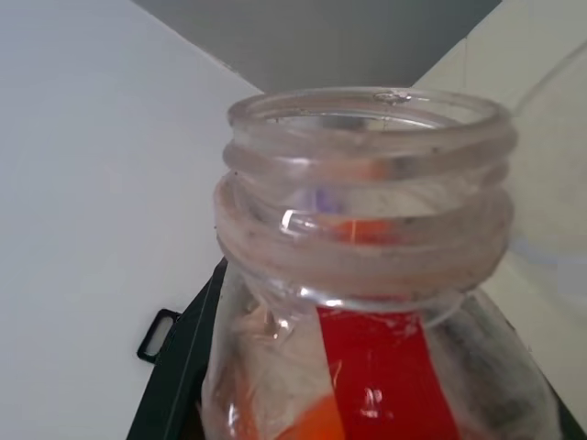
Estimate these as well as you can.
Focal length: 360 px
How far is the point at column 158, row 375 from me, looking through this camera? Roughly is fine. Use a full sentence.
The distance between the lens and the point at column 158, row 375 is 7 centimeters.
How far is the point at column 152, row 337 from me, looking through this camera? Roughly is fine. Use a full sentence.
The distance between the lens and the point at column 152, row 337 is 53 centimeters.
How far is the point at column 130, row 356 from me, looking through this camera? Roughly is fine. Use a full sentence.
The distance between the lens and the point at column 130, row 356 is 52 centimeters.
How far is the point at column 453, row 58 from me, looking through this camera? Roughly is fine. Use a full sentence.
The distance between the lens and the point at column 453, row 58 is 54 centimeters.
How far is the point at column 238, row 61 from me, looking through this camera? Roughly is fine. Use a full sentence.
The distance between the lens and the point at column 238, row 61 is 80 centimeters.
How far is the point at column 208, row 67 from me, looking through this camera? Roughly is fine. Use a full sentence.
The distance between the lens and the point at column 208, row 67 is 79 centimeters.
